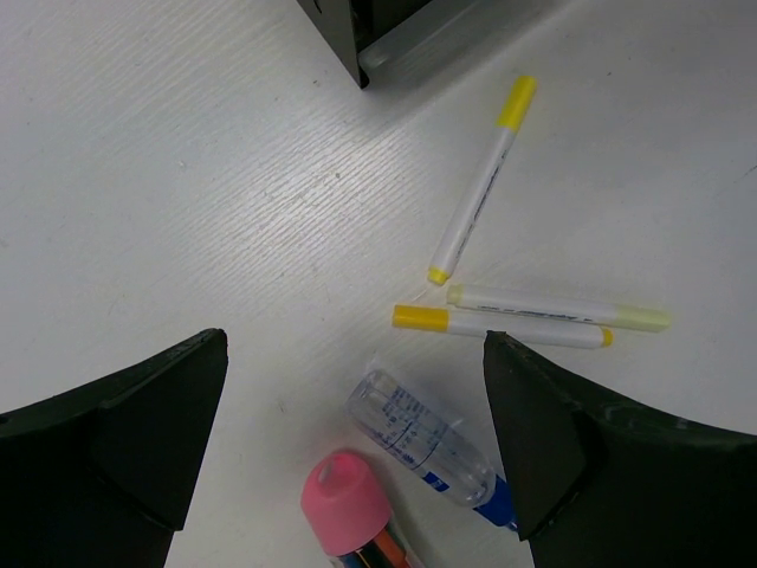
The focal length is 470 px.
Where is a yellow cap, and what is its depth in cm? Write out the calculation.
Pixel: (522, 95)
Opposite edges: (507, 127), (529, 77)
Size in the image = √((529 - 507)² + (127 - 77)²) = 55 px
True size ≈ 2.9 cm
Depth = focal length × true size / size in the image = 470 × 2.9 / 55 = 24.8 cm
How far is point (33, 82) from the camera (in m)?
0.27
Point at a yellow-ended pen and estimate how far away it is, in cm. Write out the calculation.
Pixel: (464, 219)
Opposite edges: (434, 283), (531, 77)
Size in the image = √((531 - 434)² + (283 - 77)²) = 228 px
True size ≈ 12.4 cm
Depth = focal length × true size / size in the image = 470 × 12.4 / 228 = 25.6 cm
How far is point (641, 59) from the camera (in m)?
0.26
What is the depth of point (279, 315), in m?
0.27
